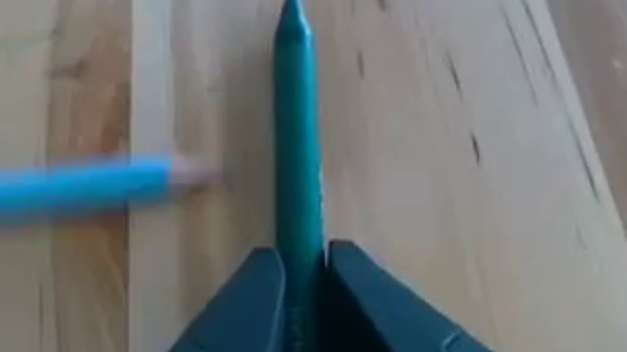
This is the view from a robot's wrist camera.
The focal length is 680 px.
**Give me the depth of the green pencil near (294, 140). Answer in a sentence.**
From the lens, the green pencil near (294, 140) is about 0.096 m away.

**Depth estimate for the point at (421, 73), please. Answer in a sentence.**
The range from the camera to the point at (421, 73) is 0.110 m.

**Quick sanity check: the point at (421, 82) more than 0.05 m out from the camera?**
yes

**Tell me which of the point at (386, 332) and the point at (188, 207) is more distant from the lens. Answer in a sentence.**
Depth comparison of the point at (386, 332) and the point at (188, 207): the farther is the point at (188, 207).

